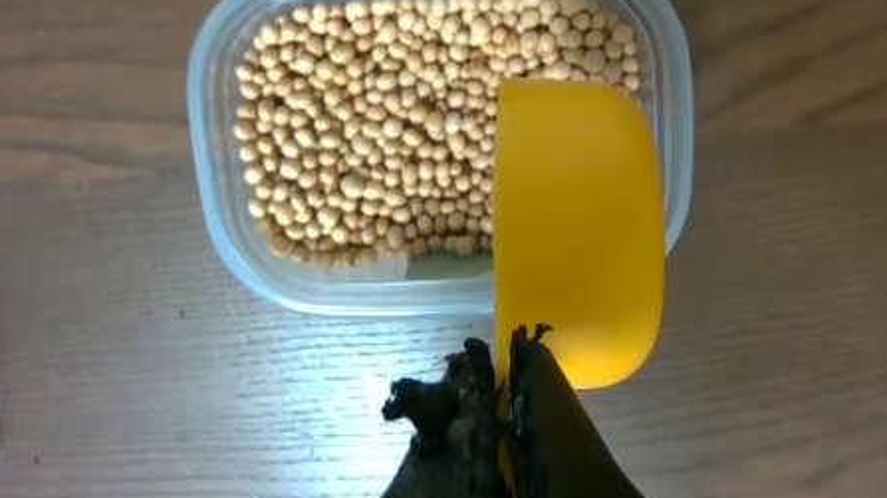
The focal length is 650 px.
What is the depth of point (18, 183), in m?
0.282
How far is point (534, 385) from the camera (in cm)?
7.8
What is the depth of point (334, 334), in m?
0.296
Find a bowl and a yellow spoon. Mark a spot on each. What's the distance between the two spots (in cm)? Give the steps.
Bowl: at (437, 282), depth: about 22.2 cm
Yellow spoon: at (578, 197), depth: about 11.6 cm
Offset across the image: about 4.7 cm
Depth offset = 22.2 - 11.6 = 10.6 cm
Straight-line distance = sqrt(offset across the image^2 + depth offset^2) = sqrt(4.7^2 + 10.6^2) = 11.6 cm
